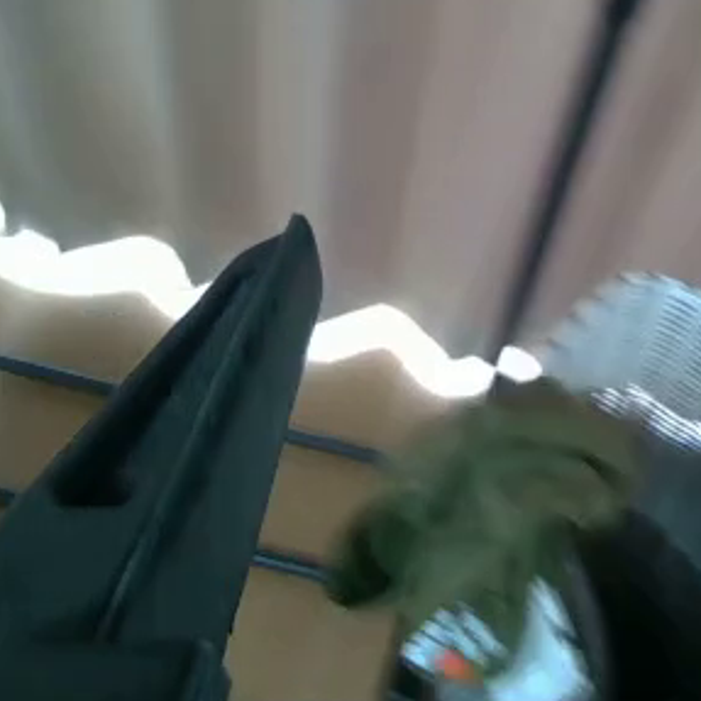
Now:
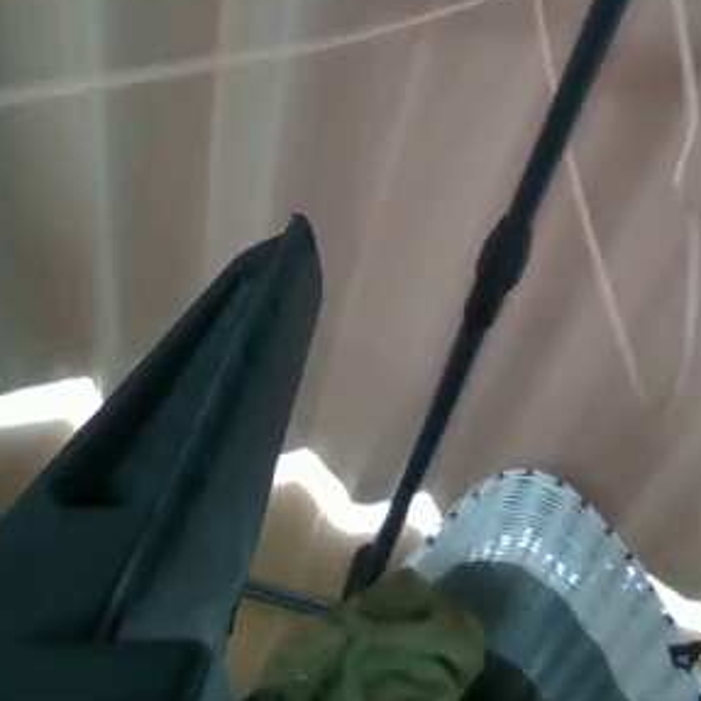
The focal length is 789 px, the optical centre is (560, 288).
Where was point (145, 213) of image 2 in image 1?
[195, 12]
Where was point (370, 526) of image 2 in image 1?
[461, 389]
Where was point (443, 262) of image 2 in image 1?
[540, 44]
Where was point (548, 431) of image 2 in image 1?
[660, 262]
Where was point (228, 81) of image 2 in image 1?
out of view
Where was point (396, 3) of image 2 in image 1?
out of view
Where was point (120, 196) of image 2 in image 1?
out of view
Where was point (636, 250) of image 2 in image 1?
out of view
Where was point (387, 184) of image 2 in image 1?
out of view
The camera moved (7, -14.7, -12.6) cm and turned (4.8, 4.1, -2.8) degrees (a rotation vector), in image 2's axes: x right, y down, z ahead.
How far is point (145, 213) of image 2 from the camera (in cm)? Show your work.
In image 1: (195, 12)
Lens distortion: small
Without the rotation = (195, 12) rotated by (-4.8, -4.1, 2.8) degrees = (148, 57)
Shift in y = 57 - 213 = -156 px
Pixels from centre = 57 - 288 = -231 px
Depth = (focal length * move down - pixels from centre * move ahead) / shift = (789 * (-14.7) - (-231) * (-12.6)) / (-156) = (-11598.3 - 2910.6) / (-156) = -14508.9 / (-156) = 93.0 cm
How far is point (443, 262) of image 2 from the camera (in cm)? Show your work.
In image 1: (540, 44)
Lens distortion: small
Without the rotation = (540, 44) rotated by (-4.8, -4.1, 2.8) degrees = (495, 112)
Shift in y = 112 - 262 = -150 px
Pixels from centre = 112 - 288 = -176 px
Depth = (focal length * move down - pixels from centre * move ahead) / shift = (789 * (-14.7) - (-176) * (-12.6)) / (-150) = (-11598.3 - 2217.6) / (-150) = -13815.9 / (-150) = 92.1 cm
